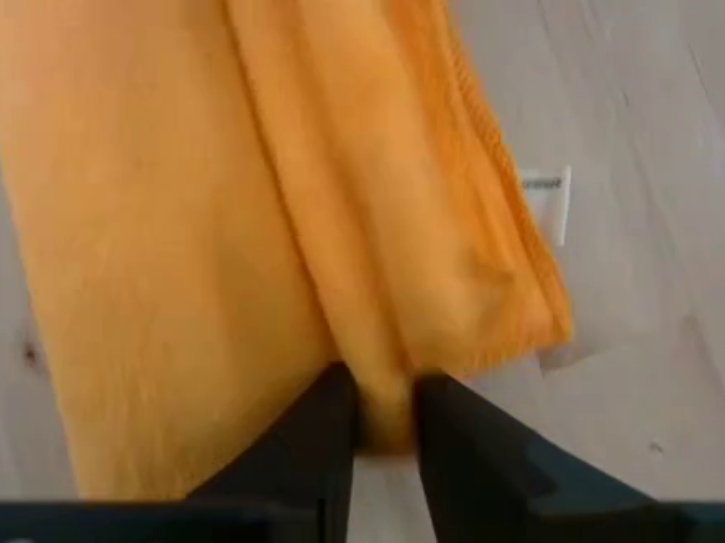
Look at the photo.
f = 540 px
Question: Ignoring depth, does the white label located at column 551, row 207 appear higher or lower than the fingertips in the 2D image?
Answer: The white label located at column 551, row 207 is higher in the 2D image.

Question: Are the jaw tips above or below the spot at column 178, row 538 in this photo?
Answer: The jaw tips appear above the spot at column 178, row 538 in the photo.

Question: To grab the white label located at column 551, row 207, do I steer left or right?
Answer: Right, I think.

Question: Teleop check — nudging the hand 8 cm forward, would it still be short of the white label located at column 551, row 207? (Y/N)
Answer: N

